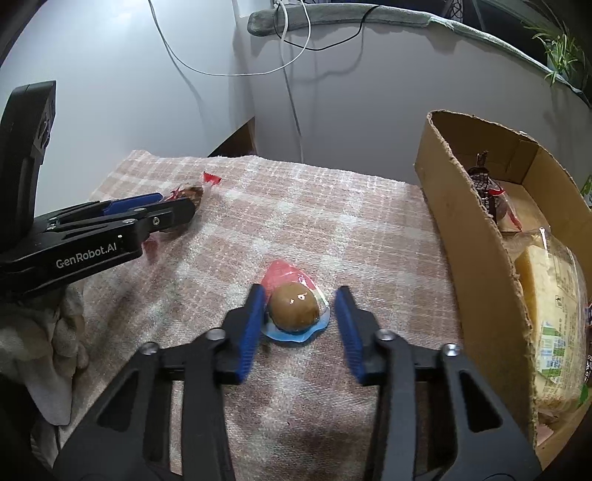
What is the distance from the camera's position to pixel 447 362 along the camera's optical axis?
2.26 inches

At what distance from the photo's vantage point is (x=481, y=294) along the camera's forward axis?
0.078 metres

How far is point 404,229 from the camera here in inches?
5.84

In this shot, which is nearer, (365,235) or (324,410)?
(324,410)

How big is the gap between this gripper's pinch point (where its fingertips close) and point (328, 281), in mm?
19

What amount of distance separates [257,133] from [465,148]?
2.007 feet

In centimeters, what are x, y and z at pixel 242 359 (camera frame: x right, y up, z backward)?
(-1.9, -4.4, -6.9)

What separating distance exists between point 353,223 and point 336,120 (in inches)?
18.58

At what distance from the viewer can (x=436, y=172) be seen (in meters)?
0.130

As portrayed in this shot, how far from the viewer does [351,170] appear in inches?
24.67

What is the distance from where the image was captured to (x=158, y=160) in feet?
0.806

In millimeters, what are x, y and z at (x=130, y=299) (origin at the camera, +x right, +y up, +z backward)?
(-124, -49, -131)

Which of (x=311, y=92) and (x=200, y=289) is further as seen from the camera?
(x=311, y=92)

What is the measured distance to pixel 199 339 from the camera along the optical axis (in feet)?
0.233

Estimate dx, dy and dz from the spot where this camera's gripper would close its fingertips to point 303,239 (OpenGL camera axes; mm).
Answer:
(3, 33, -22)

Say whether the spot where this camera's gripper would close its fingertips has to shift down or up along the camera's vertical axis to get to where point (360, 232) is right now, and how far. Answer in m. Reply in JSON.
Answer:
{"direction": "up", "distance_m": 0.037}

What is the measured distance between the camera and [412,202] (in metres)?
0.165

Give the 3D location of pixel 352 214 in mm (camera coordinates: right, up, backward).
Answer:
(40, 14, -161)

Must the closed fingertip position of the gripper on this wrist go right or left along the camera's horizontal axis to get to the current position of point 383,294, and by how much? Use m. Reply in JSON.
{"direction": "right", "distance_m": 0.048}

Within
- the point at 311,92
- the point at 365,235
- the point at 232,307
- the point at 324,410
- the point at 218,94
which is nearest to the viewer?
the point at 324,410

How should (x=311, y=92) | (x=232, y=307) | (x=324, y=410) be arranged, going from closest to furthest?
(x=324, y=410)
(x=232, y=307)
(x=311, y=92)

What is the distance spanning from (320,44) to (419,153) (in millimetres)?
427

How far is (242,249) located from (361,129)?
0.502 meters

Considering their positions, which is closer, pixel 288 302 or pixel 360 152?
pixel 288 302

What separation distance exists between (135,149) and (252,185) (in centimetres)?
28.2

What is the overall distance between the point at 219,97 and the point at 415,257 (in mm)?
533

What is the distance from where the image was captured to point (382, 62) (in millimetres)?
368
